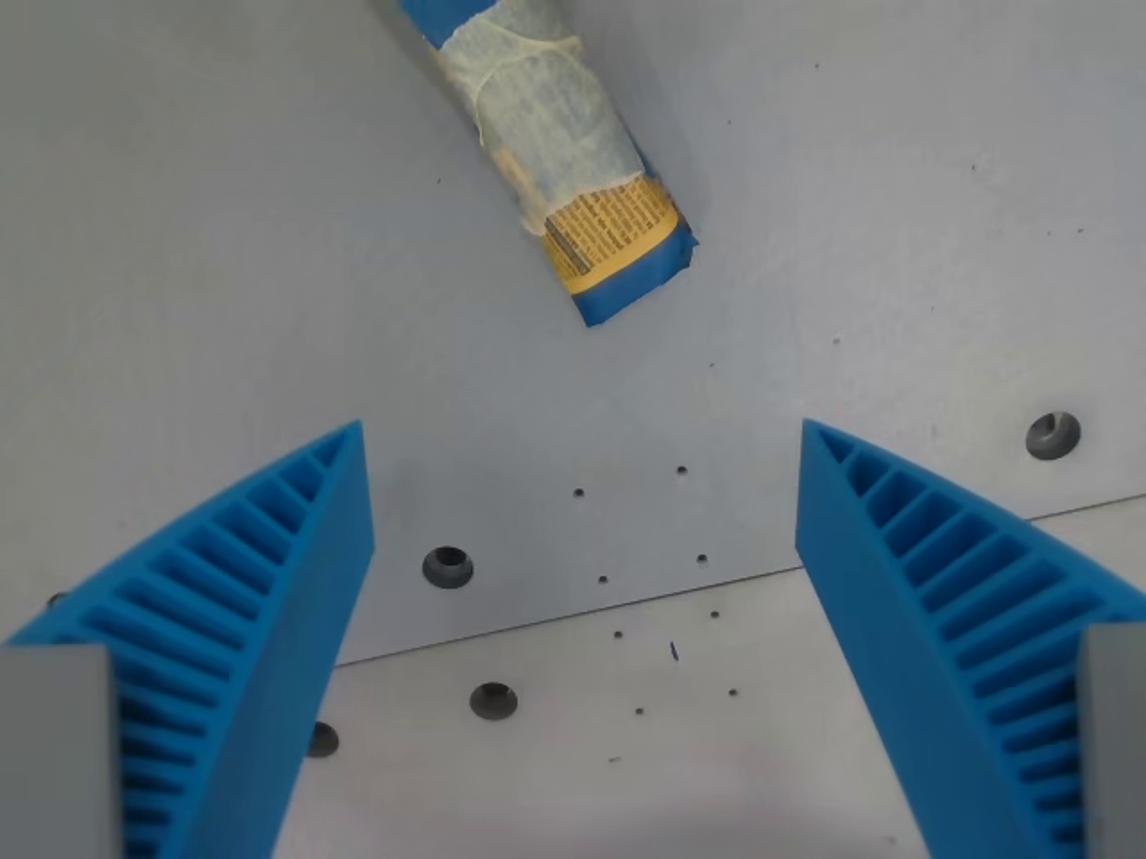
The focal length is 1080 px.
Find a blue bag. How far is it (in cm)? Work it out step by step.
Pixel: (555, 153)
Endpoints: (496, 164), (609, 99)
Size in pixels = sqrt((609 - 496)^2 + (164 - 99)^2) = 130 px
Physical size ≈ 3.7 cm
Depth = focal length * physical size / size in pixels = 1080 * 3.7 / 130 = 30.7 cm
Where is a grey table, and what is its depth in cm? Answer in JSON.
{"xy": [215, 233], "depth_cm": 33.3}
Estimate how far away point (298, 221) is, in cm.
33.1
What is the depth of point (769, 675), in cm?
40.6
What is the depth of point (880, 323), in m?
0.347
